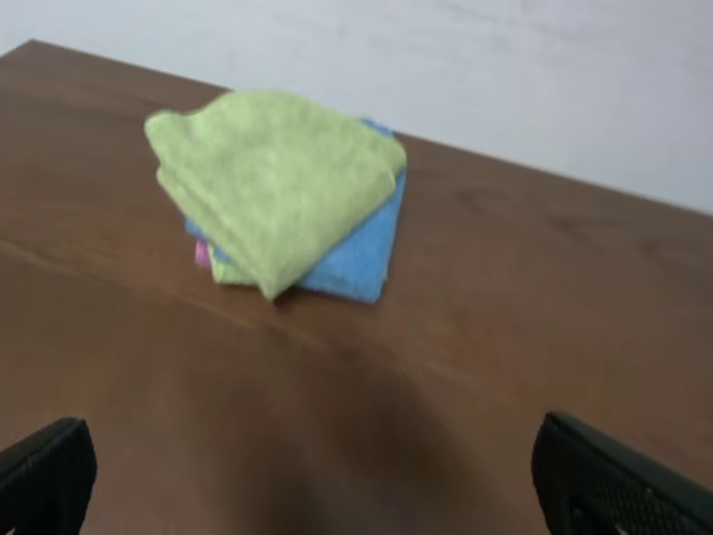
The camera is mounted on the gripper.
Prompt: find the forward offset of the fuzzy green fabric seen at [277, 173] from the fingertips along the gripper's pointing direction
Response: 30.4 cm more.

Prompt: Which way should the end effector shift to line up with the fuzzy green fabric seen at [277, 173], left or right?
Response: I'm going with left.

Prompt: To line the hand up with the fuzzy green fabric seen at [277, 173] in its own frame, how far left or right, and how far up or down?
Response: It's 2.2 cm left and 2.8 cm down in the gripper's frame.

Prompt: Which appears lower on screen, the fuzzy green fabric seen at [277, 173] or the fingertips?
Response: The fingertips are lower in the photo.

